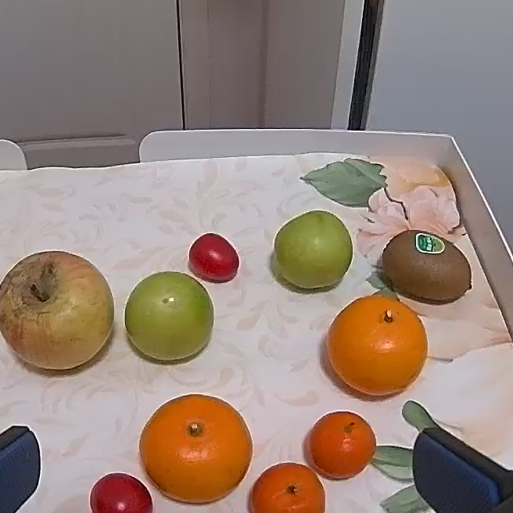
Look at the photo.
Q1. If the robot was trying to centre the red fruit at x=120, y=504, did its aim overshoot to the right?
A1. yes

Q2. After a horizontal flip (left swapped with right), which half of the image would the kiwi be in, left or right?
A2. left

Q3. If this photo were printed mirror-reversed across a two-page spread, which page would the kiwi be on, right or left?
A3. left

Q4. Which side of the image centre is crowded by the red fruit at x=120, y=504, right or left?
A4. left

